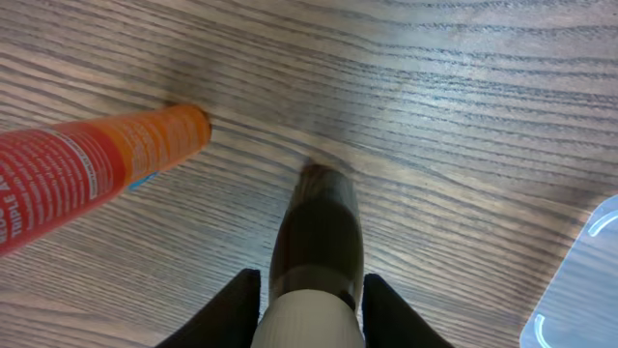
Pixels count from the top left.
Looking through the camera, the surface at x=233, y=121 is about 6.5 in away.
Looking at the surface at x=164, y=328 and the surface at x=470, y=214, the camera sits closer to the surface at x=470, y=214.
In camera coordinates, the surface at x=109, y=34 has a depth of 6.3 in.
